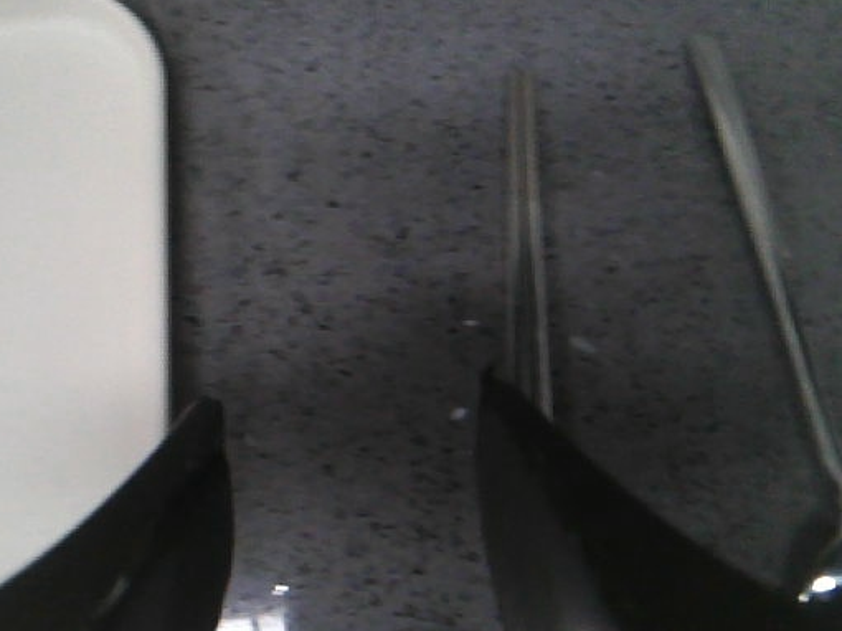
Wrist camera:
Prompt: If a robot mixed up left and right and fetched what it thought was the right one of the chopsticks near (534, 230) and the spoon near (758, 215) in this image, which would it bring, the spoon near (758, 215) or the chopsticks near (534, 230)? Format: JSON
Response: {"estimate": "the chopsticks"}

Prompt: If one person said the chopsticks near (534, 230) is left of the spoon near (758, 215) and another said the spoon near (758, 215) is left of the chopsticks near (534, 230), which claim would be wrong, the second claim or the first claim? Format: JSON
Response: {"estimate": "the second claim"}

